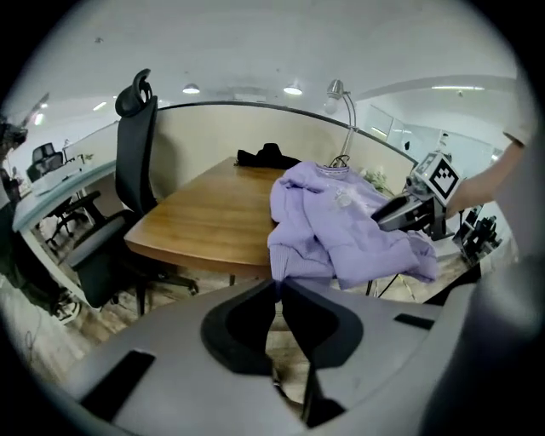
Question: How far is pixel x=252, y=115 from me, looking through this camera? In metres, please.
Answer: 0.503 m

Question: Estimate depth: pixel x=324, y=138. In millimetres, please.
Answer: 564 mm

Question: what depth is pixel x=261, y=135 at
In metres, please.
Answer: 0.556 m

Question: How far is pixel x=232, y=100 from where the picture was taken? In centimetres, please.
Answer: 47.4 cm

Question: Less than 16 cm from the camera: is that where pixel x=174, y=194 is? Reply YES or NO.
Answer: NO

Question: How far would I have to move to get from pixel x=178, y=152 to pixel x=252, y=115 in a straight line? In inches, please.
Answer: 17.6 in

